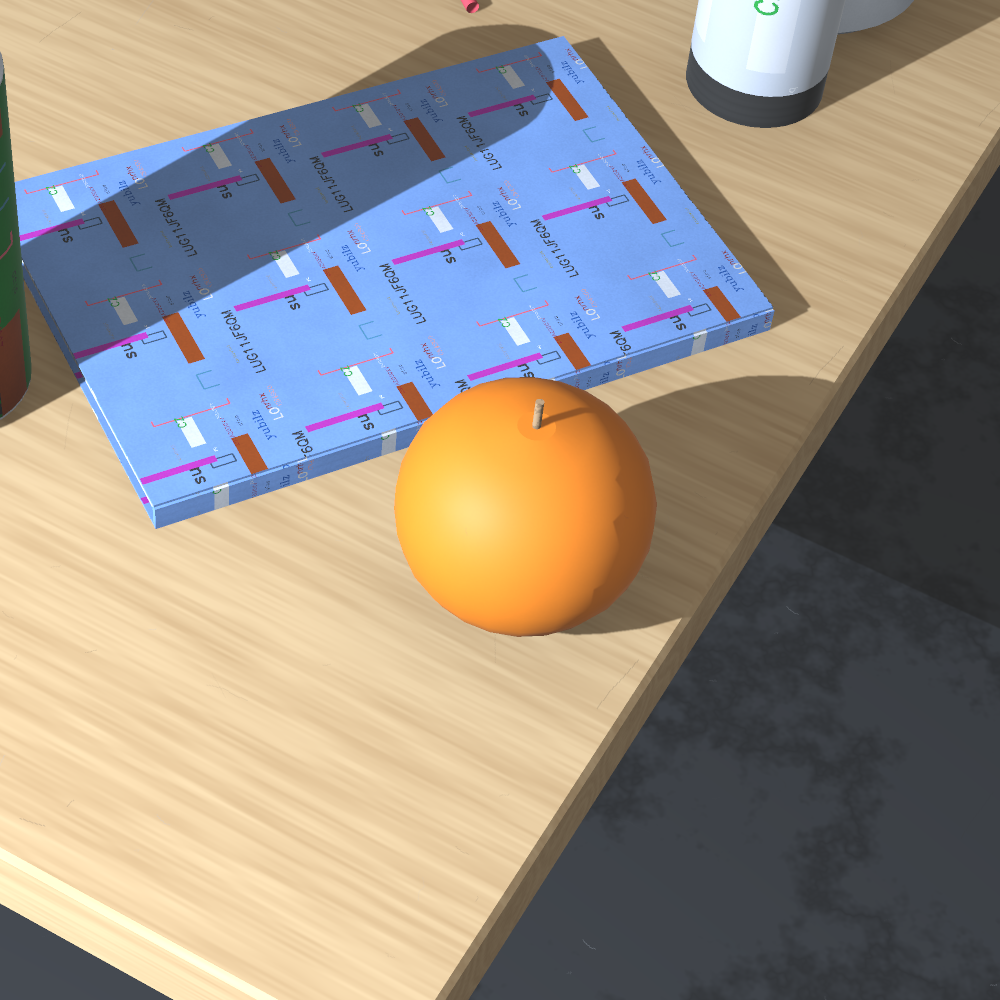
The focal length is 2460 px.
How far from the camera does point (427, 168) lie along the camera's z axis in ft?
2.817

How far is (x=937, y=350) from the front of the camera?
1.945 m

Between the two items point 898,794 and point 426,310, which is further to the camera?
point 898,794

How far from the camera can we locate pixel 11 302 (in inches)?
29.45

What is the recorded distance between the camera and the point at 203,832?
0.690 meters

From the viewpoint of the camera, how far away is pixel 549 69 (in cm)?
89.8

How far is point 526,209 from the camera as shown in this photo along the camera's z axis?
0.849 metres

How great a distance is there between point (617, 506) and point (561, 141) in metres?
0.215

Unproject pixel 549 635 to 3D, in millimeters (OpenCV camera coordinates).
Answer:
(15, 41, 744)

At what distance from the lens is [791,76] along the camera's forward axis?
0.886 metres

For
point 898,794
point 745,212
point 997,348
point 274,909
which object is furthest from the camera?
point 997,348

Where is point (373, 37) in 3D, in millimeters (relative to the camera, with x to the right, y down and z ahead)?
(-47, -173, 918)

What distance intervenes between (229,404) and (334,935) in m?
0.189

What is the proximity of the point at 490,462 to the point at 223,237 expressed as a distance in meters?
0.178

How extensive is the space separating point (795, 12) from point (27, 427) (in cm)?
30.5

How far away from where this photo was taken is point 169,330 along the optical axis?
2.620 ft

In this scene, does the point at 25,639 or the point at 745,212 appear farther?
the point at 745,212
